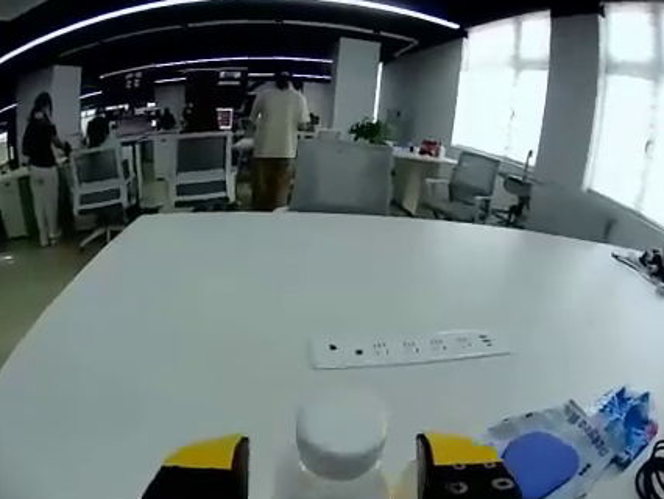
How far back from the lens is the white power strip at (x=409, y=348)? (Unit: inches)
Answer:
Relative to the camera, the white power strip at (x=409, y=348) sits at a depth of 16.0in.
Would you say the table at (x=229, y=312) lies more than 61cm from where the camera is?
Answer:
no
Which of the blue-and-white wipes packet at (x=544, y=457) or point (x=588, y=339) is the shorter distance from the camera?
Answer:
Looking at the blue-and-white wipes packet at (x=544, y=457) and point (x=588, y=339), the camera sits closer to the blue-and-white wipes packet at (x=544, y=457).
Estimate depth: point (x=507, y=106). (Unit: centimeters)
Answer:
The distance from the camera to point (x=507, y=106) is 304.9cm.
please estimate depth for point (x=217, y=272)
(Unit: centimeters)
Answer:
The distance from the camera to point (x=217, y=272) is 56.2cm.
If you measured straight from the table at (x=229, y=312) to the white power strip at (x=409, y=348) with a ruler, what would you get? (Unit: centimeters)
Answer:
The table at (x=229, y=312) and the white power strip at (x=409, y=348) sit about 25.6cm from each other.
